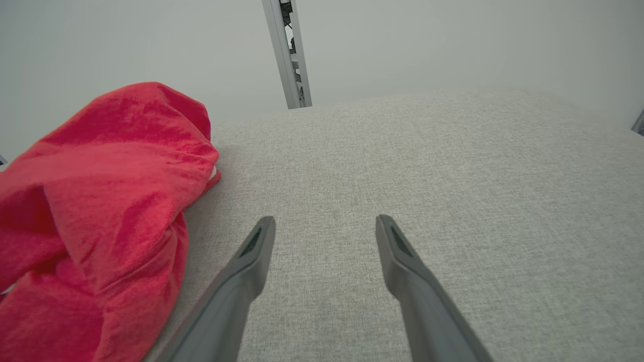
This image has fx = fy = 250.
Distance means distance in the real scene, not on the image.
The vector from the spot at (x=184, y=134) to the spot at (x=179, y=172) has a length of 2.2 inches.
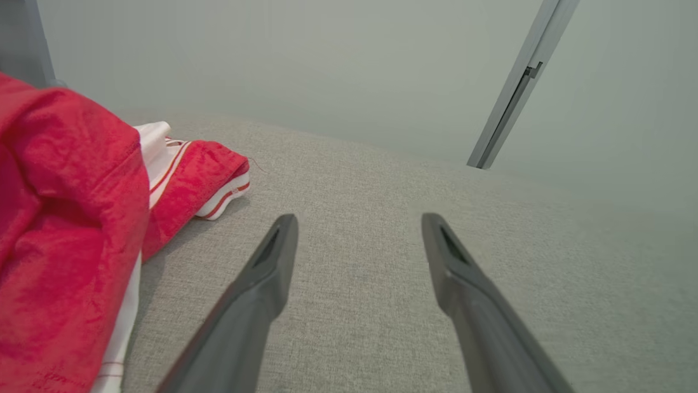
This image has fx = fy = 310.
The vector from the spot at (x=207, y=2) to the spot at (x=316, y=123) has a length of 12.2 inches.
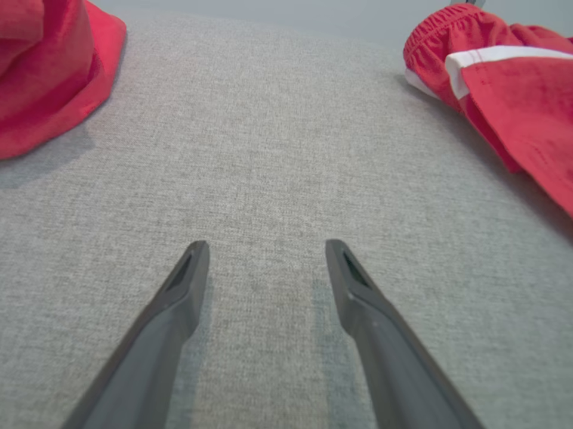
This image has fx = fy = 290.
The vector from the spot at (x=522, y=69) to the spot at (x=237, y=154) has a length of 7.1 inches.
